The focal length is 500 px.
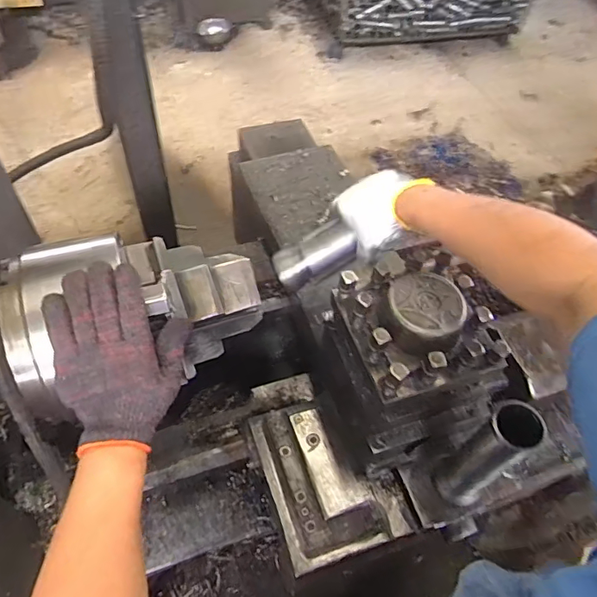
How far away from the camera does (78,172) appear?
2149 millimetres

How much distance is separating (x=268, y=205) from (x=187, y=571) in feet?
3.378

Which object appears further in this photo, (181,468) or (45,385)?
(181,468)

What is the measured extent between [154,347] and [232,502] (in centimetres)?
30.8

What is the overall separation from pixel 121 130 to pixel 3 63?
6.187ft

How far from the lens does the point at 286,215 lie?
0.804 meters

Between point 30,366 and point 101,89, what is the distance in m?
0.616

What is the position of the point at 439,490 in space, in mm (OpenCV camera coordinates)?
(175, 238, 617)

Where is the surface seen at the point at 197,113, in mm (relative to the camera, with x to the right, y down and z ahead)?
(-485, -892, 2402)

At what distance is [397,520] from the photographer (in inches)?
23.57

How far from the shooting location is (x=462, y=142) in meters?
1.014

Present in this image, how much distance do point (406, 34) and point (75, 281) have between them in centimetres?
257.8

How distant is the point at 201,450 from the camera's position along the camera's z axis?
26.07 inches

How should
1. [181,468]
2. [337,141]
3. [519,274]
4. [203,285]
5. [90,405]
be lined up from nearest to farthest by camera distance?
[519,274] → [90,405] → [203,285] → [181,468] → [337,141]

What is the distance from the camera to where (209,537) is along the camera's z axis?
2.204 feet

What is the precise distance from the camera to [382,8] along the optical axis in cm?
243.7

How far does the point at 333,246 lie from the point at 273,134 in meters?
0.410

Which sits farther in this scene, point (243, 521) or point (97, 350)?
point (243, 521)

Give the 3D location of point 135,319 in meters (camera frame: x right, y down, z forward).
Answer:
(-0.158, 0.021, 0.483)

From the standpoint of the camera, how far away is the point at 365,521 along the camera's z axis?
599 millimetres

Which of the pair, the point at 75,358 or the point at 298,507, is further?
the point at 298,507

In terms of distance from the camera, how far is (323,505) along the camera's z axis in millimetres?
609

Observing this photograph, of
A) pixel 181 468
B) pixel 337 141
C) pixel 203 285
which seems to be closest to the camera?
pixel 203 285
